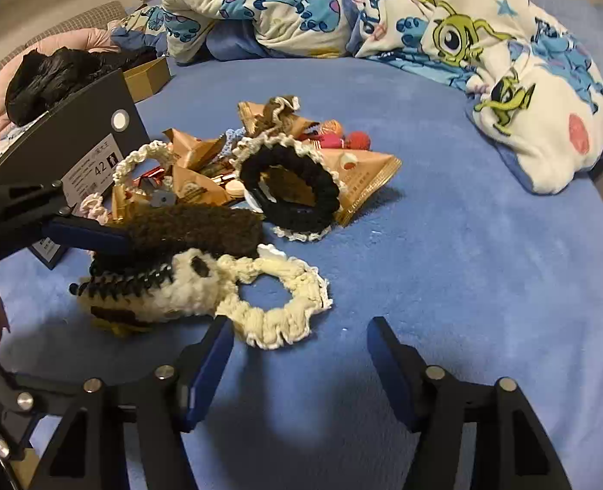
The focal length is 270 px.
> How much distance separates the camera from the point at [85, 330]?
About 0.147 meters
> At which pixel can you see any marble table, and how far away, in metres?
I can't find the marble table in this picture.
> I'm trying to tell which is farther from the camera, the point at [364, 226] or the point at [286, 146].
The point at [364, 226]
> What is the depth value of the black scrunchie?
About 0.178 meters
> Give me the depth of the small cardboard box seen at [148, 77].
About 0.485 meters
